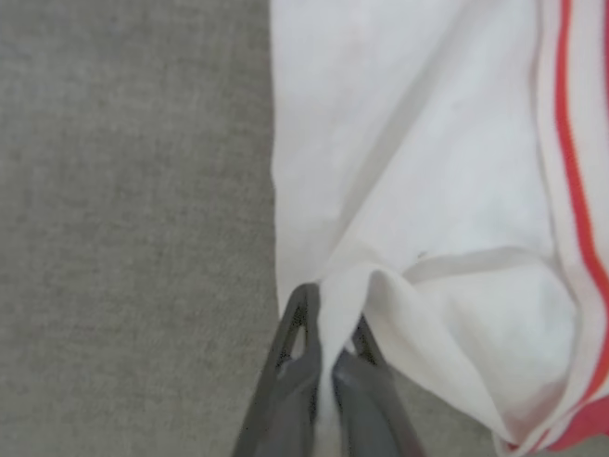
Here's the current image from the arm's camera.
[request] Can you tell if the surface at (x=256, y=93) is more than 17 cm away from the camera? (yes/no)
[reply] No
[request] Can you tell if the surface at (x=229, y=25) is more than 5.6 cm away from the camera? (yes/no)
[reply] Yes
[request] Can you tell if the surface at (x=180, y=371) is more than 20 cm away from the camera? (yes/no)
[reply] No
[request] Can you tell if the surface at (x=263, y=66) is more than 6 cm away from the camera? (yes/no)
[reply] Yes
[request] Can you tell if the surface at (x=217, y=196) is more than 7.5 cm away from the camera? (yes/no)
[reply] Yes
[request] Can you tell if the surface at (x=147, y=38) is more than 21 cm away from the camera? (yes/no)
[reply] No
